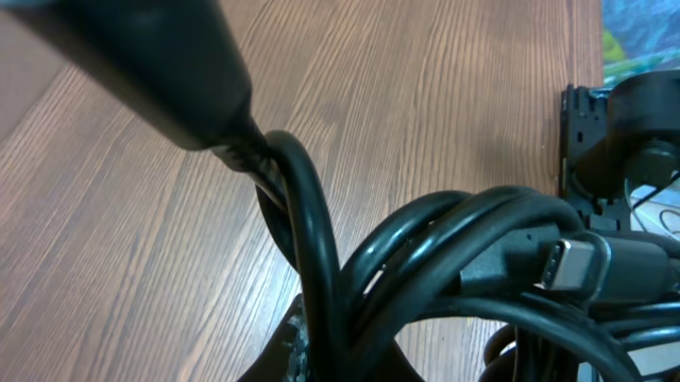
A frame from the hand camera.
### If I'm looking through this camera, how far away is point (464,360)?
35.5 centimetres.

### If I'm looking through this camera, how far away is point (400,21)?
56.0 centimetres.

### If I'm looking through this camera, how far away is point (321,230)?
7.4 centimetres.

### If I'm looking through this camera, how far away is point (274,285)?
39.1 centimetres.

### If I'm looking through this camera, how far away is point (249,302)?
38.4 centimetres.

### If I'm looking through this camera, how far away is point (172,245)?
41.2 centimetres.

